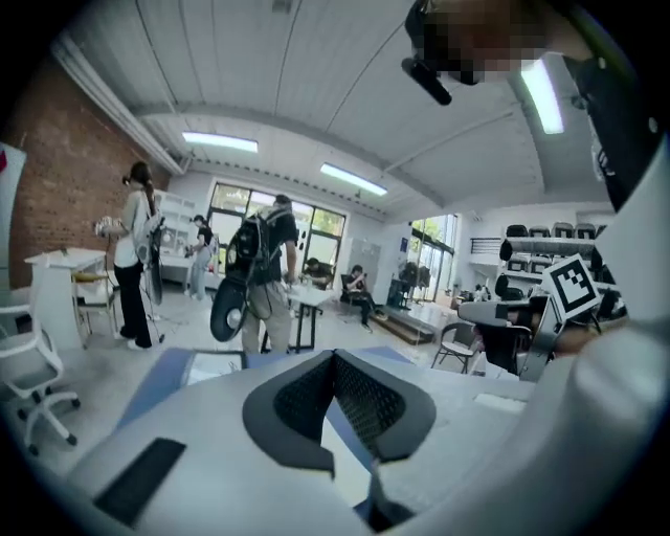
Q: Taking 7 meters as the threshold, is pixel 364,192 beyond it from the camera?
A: no
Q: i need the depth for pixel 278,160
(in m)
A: 2.719 meters or so.
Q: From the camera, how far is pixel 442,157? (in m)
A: 1.780 meters or so.
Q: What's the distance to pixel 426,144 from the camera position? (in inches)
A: 64.2 inches from the camera.
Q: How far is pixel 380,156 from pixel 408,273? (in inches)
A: About 149.9 inches apart.
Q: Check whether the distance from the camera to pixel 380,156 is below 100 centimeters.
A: no
